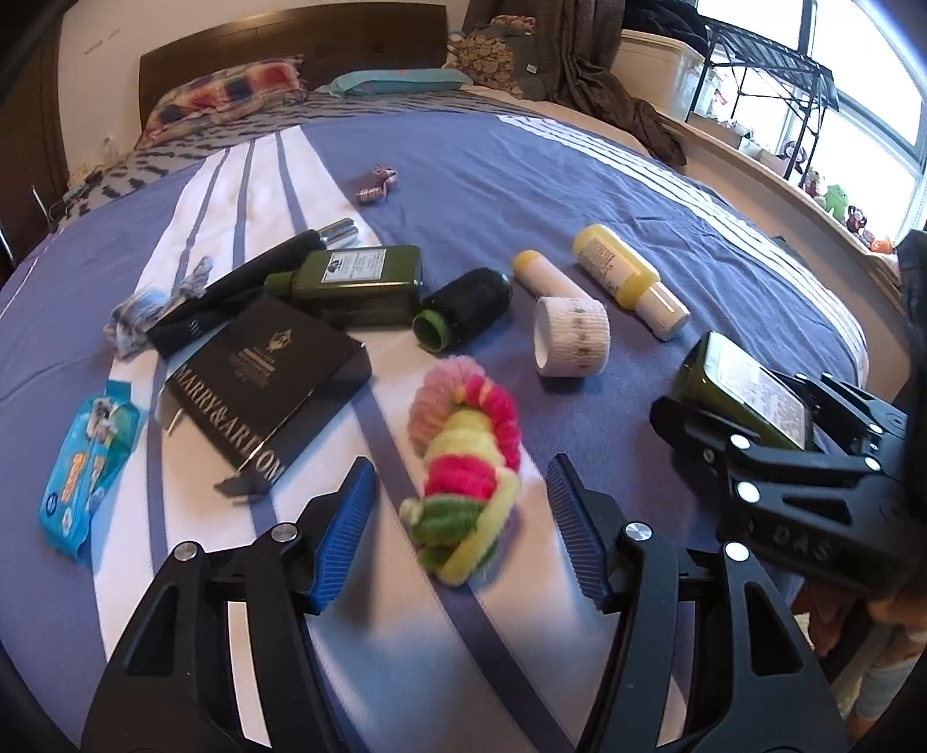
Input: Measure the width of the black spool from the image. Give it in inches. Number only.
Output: 1.1
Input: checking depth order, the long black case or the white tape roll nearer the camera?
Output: white tape roll
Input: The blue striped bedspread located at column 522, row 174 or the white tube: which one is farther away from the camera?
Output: blue striped bedspread
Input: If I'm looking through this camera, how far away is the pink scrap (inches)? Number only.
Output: 10.8
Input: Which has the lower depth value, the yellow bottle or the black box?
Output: black box
